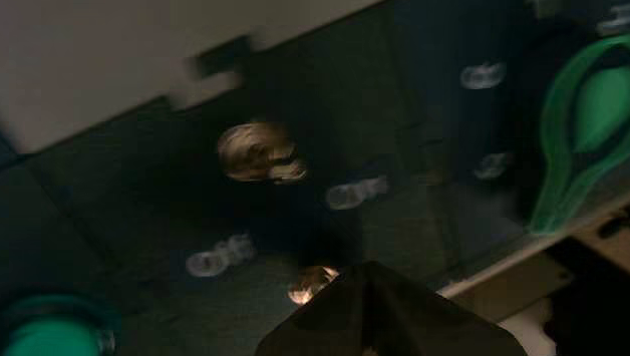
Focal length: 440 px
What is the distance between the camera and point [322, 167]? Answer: 0.132 metres or so.
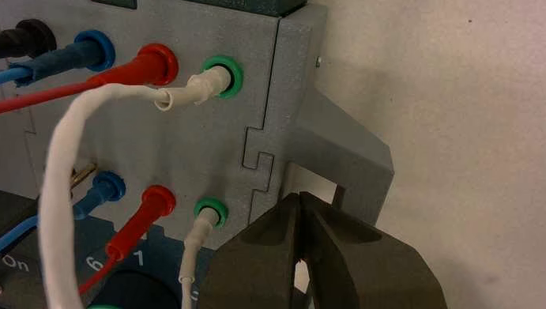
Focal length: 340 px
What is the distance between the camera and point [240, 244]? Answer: 0.088 metres or so.
